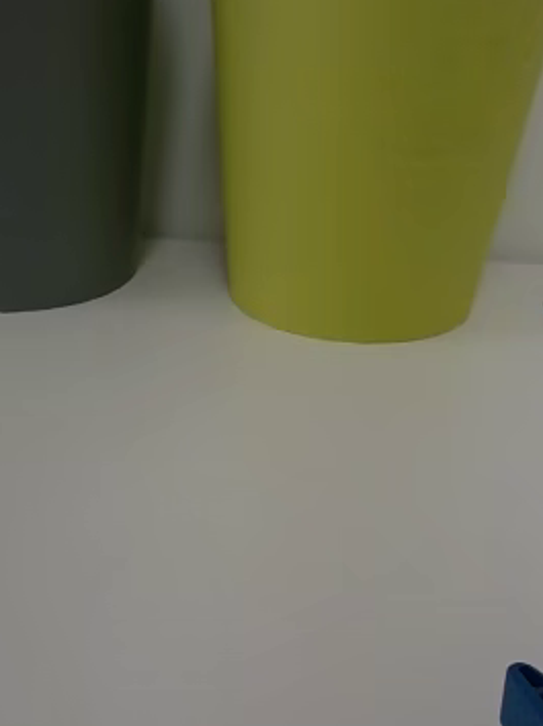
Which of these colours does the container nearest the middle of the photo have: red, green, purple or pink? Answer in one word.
Green

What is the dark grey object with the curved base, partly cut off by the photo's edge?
A bin or pot

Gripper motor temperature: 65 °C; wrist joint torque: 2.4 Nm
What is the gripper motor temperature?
65 °C

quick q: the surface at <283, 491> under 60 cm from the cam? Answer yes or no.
yes

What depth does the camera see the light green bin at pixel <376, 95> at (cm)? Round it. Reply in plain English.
Seen from the camera, the light green bin at pixel <376, 95> lies at a depth of 42 cm.

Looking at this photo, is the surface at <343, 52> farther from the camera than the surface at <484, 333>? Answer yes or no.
no

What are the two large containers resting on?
They are resting on a plain white surface.

